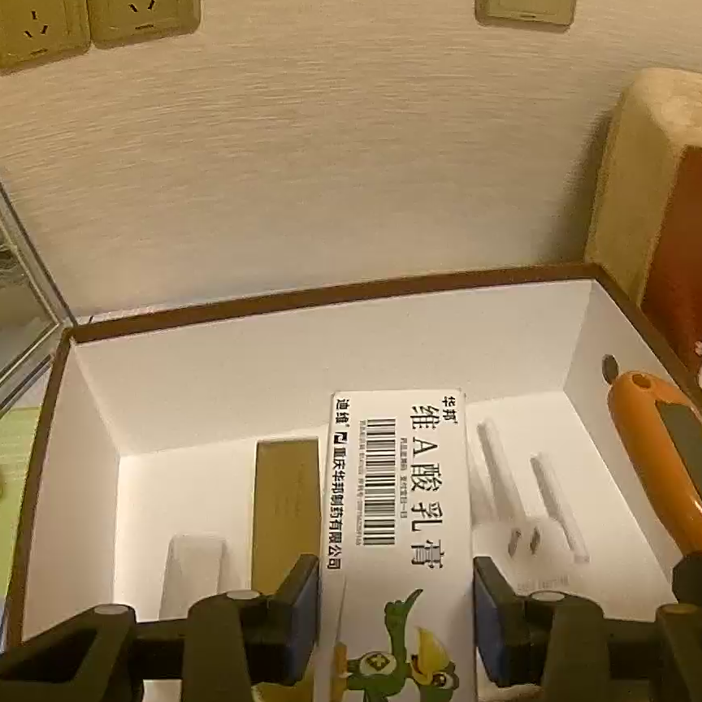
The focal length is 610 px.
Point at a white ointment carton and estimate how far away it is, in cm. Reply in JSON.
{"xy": [394, 548], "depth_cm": 14.3}
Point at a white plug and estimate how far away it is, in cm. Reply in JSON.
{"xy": [524, 523], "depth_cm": 33.3}
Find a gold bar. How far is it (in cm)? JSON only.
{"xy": [284, 491], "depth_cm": 31.0}
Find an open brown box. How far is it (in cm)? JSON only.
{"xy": [45, 475], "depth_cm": 25.7}
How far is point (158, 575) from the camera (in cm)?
33.7
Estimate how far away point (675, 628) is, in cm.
8.5
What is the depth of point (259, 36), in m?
0.376
